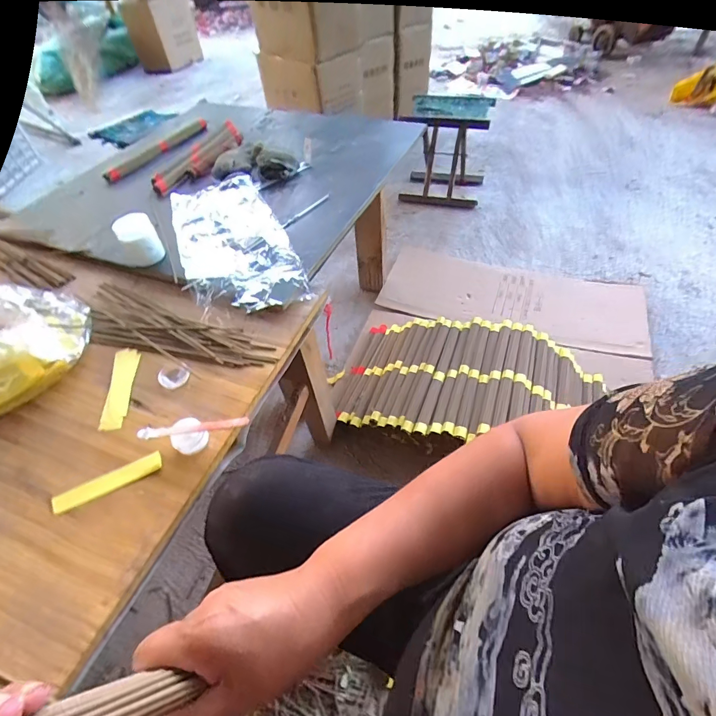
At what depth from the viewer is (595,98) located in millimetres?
2076

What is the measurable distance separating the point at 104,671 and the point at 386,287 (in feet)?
3.318

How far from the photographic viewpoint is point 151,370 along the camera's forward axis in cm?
53.0

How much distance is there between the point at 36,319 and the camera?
0.531m

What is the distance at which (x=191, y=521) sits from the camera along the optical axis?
0.820 meters

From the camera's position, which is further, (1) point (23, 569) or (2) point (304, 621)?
(1) point (23, 569)

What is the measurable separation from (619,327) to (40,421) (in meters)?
1.233

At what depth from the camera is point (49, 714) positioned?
0.552ft

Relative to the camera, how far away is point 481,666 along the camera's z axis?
0.196 meters

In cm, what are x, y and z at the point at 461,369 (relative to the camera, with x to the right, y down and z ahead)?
(21.4, 2.5, 82.1)

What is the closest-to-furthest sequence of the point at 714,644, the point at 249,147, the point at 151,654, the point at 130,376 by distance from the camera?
the point at 714,644 → the point at 151,654 → the point at 130,376 → the point at 249,147

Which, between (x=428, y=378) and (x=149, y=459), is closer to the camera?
(x=149, y=459)

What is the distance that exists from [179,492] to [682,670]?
42.1cm

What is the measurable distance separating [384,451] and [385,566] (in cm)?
66.4

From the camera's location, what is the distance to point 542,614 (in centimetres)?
18.3

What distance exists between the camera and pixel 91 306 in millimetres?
617

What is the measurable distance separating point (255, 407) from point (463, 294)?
2.853ft

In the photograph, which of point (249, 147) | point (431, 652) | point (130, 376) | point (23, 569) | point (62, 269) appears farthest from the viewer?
point (249, 147)

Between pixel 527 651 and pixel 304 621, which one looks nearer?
pixel 527 651

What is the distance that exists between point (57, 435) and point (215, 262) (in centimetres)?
31.7

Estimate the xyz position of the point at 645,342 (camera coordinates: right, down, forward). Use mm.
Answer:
(732, -40, 1008)

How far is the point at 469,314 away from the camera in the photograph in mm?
1146

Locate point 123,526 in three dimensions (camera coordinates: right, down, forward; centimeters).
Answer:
(-23.8, 17.1, 40.2)
